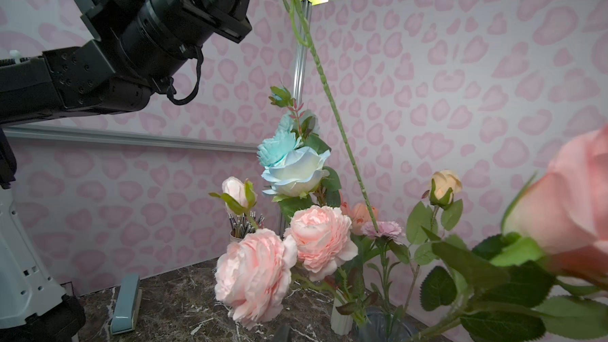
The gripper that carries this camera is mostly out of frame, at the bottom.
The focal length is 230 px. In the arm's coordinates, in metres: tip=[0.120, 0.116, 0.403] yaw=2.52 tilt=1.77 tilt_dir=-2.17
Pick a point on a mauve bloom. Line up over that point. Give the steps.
Mauve bloom: at (383, 229)
Where the gripper would land: below the picture
Gap right in the picture ≈ 0.106 m
Gap up in the picture ≈ 0.284 m
Picture right, in the arm's axes = (cos(yaw), sin(yaw)) = (cos(2.52), sin(2.52)) = (-0.813, 0.582)
Picture up, in the arm's axes = (-sin(yaw), cos(yaw)) = (-0.582, -0.813)
Move = gap right × picture right + gap up × picture up = 0.106 × (-0.813, 0.582) + 0.284 × (-0.582, -0.813) = (-0.251, -0.169) m
Goal = tip + move = (0.120, 0.116) + (-0.251, -0.169) = (-0.131, -0.053) m
Length of the move = √((-0.251)² + (-0.169)²) = 0.303 m
Lined up before the move (within 0.02 m)? 0.303 ≥ 0.02, so no
